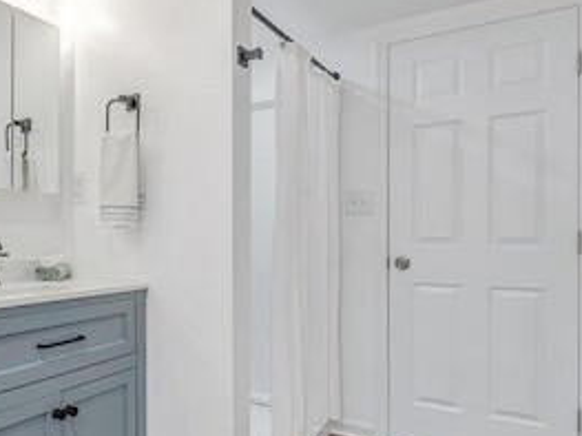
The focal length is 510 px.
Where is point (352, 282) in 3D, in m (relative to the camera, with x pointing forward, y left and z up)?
(2.80, -0.28, -0.35)

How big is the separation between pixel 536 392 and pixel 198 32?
2115mm

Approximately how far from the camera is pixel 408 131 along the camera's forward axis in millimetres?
2733

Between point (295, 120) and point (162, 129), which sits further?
point (295, 120)

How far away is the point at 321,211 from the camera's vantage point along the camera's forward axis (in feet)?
8.17

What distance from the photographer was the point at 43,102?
1787mm

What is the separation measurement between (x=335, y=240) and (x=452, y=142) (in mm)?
706

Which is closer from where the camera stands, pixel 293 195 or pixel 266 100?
pixel 293 195

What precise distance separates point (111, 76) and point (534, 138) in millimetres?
1856

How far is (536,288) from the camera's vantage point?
251cm

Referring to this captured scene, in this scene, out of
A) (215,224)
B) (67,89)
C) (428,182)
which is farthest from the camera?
(428,182)

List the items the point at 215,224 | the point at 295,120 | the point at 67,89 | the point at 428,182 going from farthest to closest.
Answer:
the point at 428,182, the point at 295,120, the point at 67,89, the point at 215,224

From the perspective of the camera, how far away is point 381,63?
9.15ft

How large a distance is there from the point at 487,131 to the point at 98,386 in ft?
6.78

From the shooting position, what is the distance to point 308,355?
2291 millimetres

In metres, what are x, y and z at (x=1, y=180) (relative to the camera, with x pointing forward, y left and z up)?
(1.62, 1.04, 0.13)

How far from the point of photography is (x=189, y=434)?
1.61 meters

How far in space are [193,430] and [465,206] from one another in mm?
1679

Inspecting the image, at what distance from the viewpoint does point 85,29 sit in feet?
6.23

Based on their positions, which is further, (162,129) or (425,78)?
(425,78)

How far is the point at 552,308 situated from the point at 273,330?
4.05 feet

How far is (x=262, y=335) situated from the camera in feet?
9.66

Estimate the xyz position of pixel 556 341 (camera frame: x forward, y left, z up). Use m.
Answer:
(2.47, -1.10, -0.55)
